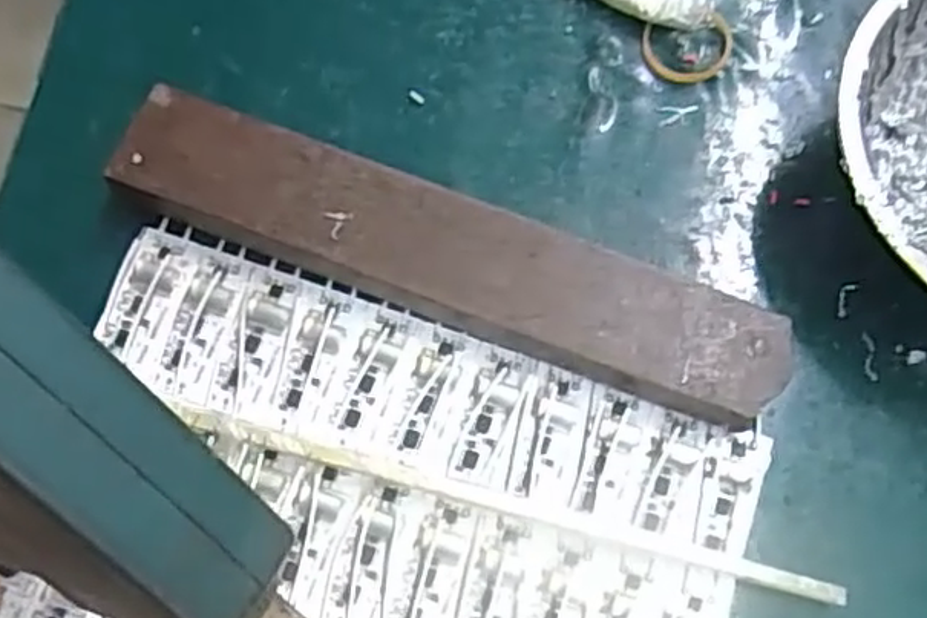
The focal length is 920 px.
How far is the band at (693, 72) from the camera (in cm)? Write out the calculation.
Edge pixels: (640, 50), (733, 50)
True size: about 3.0 cm
Apparent size = 733 - 640 = 93 px
Distance = focal length * true size / apparent size = 920 * 3.0 / 93 = 29.7 cm
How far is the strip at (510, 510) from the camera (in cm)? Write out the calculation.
Edge pixels: (173, 408), (847, 604)
True size: about 19.4 cm
Apparent size = sqrt((847 - 173)^2 + (604 - 408)^2) = 702 px
Distance = focal length * true size / apparent size = 920 * 19.4 / 702 = 25.4 cm
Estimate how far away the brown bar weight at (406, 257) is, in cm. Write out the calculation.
Edge pixels: (122, 135), (789, 383)
True size: about 20.9 cm
Apparent size = sqrt((789 - 122)^2 + (383 - 135)^2) = 712 px
Distance = focal length * true size / apparent size = 920 * 20.9 / 712 = 27.0 cm
